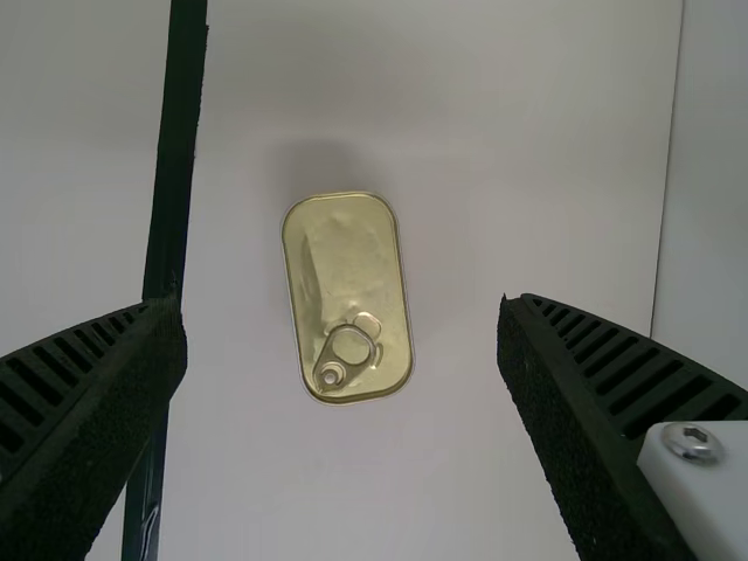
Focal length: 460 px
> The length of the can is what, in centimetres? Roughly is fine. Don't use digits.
Ten centimetres
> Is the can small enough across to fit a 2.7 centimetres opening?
No
